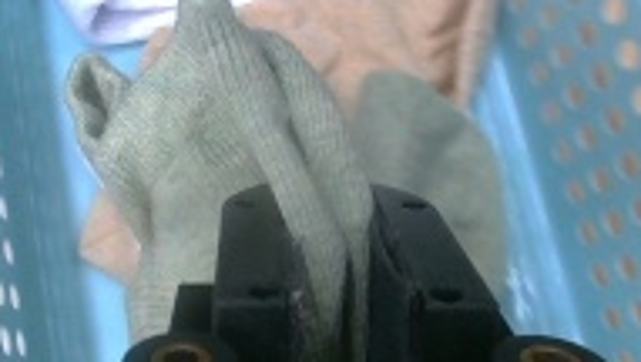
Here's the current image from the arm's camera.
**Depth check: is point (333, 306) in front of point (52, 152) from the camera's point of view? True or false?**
true

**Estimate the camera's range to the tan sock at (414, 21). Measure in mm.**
281

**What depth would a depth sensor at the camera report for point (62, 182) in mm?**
256

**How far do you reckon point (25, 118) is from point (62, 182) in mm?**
28

